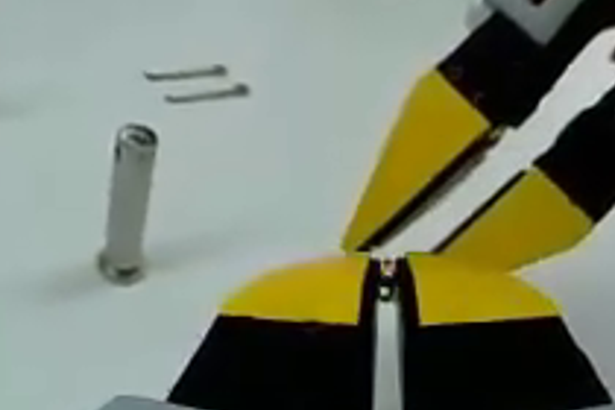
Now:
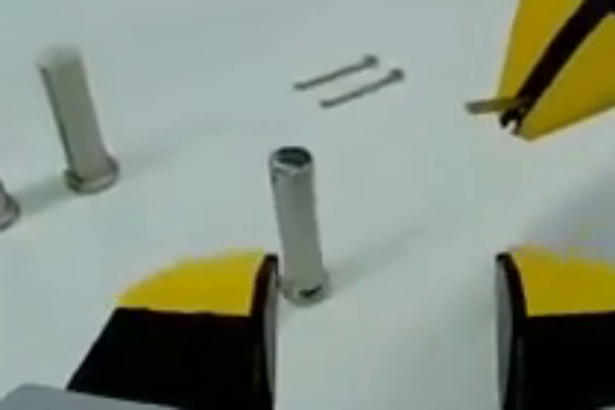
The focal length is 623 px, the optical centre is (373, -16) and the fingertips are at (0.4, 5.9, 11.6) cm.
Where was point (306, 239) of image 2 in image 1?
[135, 219]
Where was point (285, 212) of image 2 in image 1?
[122, 187]
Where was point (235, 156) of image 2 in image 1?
[76, 126]
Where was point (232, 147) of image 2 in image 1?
[75, 117]
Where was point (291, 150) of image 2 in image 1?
[140, 129]
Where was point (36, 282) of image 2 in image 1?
out of view
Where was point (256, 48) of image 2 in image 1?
[116, 29]
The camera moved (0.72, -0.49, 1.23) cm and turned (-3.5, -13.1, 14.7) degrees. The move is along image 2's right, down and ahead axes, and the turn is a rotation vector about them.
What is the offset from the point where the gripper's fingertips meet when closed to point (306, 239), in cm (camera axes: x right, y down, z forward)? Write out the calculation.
In image 1: (135, 219)
Lens distortion: too large to triangulate
Depth by eye ≈ 18.8 cm
Right of the camera ≈ -2.2 cm
Down from the camera ≈ 8.2 cm
From the fingertips = (right, down, depth) - fingertips = (-2.2, 8.2, 18.8) - (0.4, 5.9, 11.6) = (-2.6, 2.3, 7.2) cm
Between the fingers? no
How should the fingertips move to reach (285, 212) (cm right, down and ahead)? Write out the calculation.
In image 1: (122, 187)
Lens distortion: too large to triangulate
Depth by eye ≈ 18.3 cm
Right of the camera ≈ -2.7 cm
Down from the camera ≈ 7.1 cm
From the fingertips = (right, down, depth) - fingertips = (-2.7, 7.1, 18.3) - (0.4, 5.9, 11.6) = (-3.1, 1.2, 6.7) cm
Between the fingers? no
